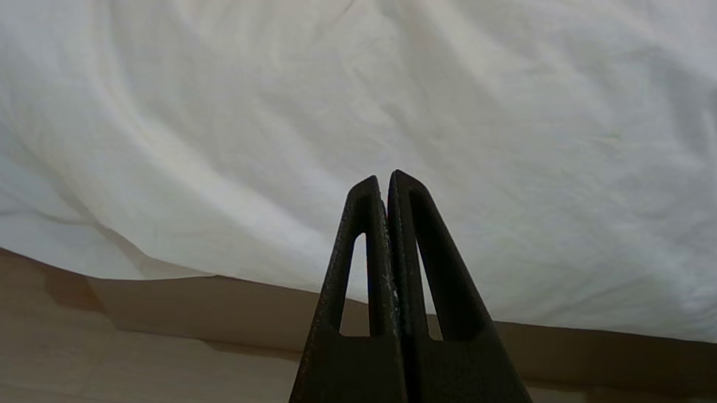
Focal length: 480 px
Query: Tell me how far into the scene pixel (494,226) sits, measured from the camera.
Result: 376mm.
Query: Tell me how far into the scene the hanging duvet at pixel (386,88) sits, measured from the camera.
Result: 385mm.
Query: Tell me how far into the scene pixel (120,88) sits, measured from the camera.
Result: 371mm.
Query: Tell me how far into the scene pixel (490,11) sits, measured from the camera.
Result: 386mm.
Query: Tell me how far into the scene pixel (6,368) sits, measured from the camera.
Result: 787mm.
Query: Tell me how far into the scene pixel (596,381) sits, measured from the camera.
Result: 752mm.
